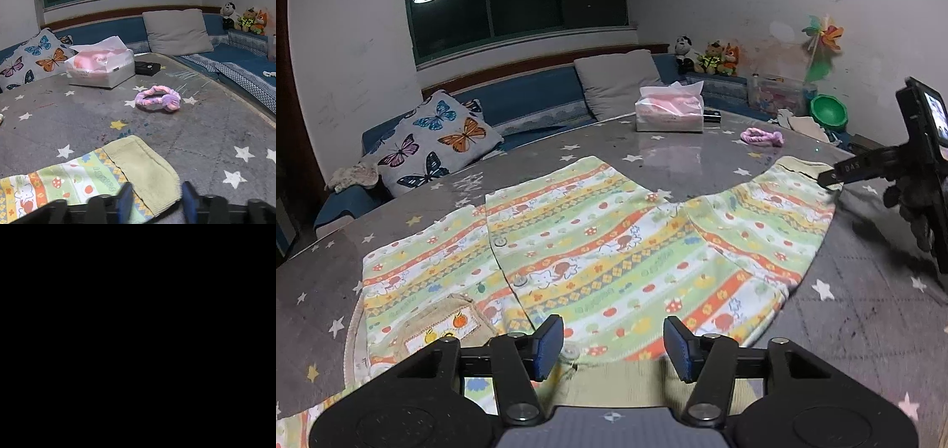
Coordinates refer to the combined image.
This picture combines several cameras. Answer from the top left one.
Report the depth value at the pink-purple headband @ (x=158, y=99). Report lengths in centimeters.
From where the picture was taken, the pink-purple headband @ (x=158, y=99) is about 27.8 centimeters away.
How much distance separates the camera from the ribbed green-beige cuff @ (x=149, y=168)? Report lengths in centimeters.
The camera is separated from the ribbed green-beige cuff @ (x=149, y=168) by 18.5 centimeters.
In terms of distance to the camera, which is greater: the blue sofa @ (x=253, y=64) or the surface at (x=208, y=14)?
Of the blue sofa @ (x=253, y=64) and the surface at (x=208, y=14), the camera is farther from the surface at (x=208, y=14).
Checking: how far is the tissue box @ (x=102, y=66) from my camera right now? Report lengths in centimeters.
From the viewpoint of this photo, the tissue box @ (x=102, y=66) is 36.2 centimeters away.
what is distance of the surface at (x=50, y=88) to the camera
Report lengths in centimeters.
Relative to the camera, the surface at (x=50, y=88) sits at a depth of 43.8 centimeters.
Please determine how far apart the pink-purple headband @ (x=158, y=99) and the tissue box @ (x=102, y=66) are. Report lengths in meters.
Between the pink-purple headband @ (x=158, y=99) and the tissue box @ (x=102, y=66), the distance is 0.141 meters.
